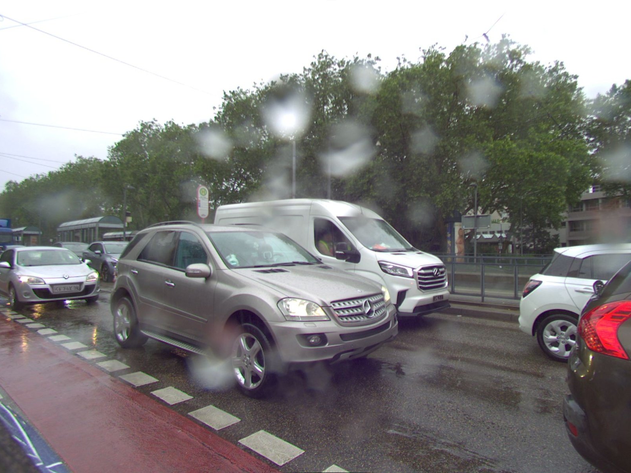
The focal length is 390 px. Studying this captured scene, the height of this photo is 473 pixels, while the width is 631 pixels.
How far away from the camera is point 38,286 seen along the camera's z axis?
9.20 m

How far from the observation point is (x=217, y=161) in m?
47.4

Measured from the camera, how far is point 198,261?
4.57 meters

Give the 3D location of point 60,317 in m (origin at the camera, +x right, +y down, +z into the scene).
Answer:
(-5.37, 1.67, 8.56)

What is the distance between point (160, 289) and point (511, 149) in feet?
97.6

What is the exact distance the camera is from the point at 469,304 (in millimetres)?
8543

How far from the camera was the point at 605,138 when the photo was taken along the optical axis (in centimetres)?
4115

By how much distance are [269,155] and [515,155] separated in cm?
2554

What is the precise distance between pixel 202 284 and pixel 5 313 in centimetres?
738

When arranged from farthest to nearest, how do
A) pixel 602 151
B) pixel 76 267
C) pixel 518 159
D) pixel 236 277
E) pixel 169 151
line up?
pixel 169 151 > pixel 602 151 > pixel 518 159 > pixel 76 267 > pixel 236 277

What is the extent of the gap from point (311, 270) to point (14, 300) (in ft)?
27.6

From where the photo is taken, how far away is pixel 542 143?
97.5 feet

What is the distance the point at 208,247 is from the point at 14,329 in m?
4.97

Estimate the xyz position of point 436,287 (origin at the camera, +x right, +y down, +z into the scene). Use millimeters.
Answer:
(2152, 875, 6902)

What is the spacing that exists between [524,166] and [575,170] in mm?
5638

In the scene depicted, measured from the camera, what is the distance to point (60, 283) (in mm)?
9473

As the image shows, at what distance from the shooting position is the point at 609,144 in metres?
40.4

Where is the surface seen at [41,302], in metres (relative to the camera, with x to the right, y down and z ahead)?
(-6.17, 1.44, 9.19)

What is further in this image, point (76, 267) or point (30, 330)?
point (76, 267)

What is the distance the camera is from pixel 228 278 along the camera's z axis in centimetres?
423

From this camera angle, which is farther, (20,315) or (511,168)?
(511,168)

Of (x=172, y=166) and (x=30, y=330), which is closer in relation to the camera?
(x=30, y=330)

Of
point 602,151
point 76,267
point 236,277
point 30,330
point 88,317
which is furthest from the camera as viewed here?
point 602,151
